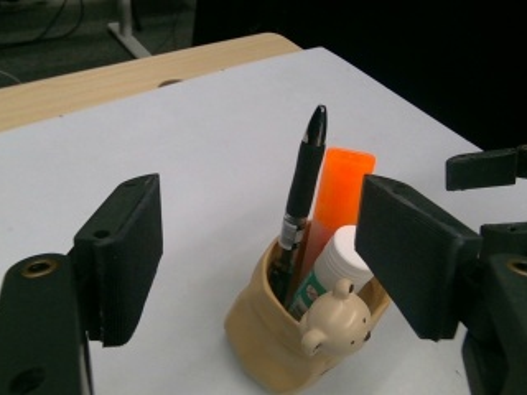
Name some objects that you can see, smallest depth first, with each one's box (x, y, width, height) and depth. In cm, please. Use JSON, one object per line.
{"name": "black pen", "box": [268, 105, 60, 198], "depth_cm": 15.6}
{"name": "white bottle", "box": [288, 225, 84, 94], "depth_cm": 16.1}
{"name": "orange plastic object", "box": [298, 148, 77, 135], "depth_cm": 18.4}
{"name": "beige pen holder", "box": [224, 242, 166, 151], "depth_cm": 18.6}

